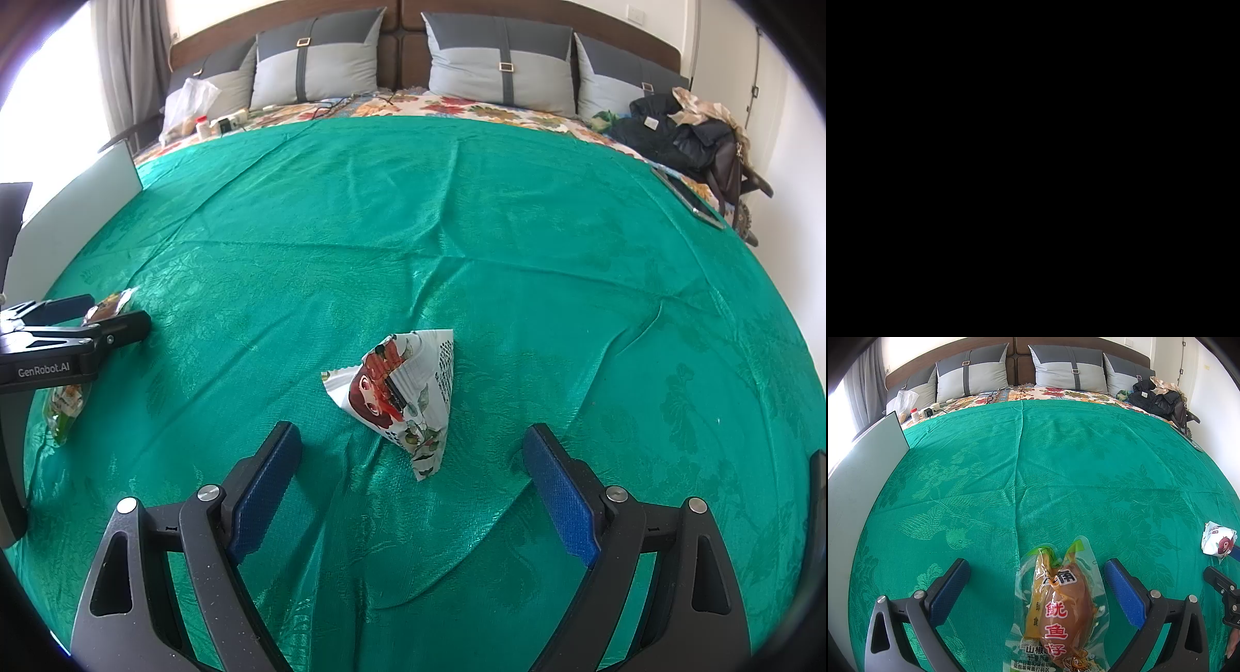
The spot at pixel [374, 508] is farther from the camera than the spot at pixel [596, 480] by 3 cm.
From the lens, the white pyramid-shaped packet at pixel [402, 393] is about 9 cm away.
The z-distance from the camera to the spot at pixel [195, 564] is 4 cm.
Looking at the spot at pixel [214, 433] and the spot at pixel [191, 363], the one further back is the spot at pixel [191, 363].
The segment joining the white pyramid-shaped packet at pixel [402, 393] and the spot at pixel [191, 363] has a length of 13 cm.
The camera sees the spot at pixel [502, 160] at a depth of 30 cm.
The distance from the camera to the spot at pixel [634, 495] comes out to 10 cm.
